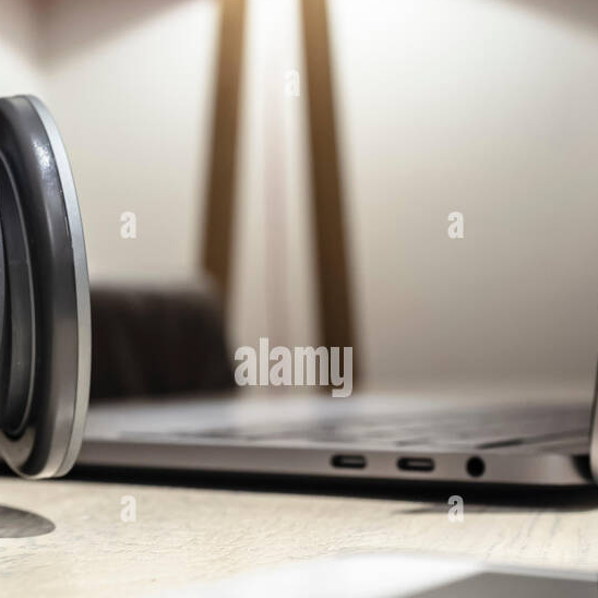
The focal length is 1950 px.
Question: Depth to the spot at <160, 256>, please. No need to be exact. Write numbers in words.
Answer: one thousand two hundred thirty millimetres

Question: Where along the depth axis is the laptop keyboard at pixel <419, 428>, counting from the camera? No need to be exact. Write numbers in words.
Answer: four hundred fifty-eight millimetres

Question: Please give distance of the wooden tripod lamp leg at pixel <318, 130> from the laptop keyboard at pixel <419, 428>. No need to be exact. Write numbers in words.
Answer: six hundred forty-five millimetres

